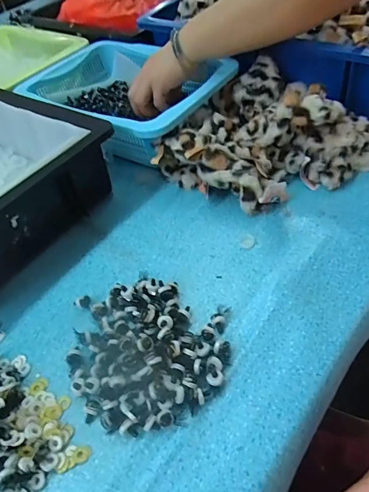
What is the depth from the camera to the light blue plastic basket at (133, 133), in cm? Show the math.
Edge pixels: (16, 92), (237, 63)
True size across the view ~ 33.6 cm
Size in the image = sqrt((237 - 16)**2 + (92 - 63)**2) = 223 px
Focal length ~ 370 px
Depth = focal length * true size / size in the image = 370 * 33.6 / 223 = 55.7 cm
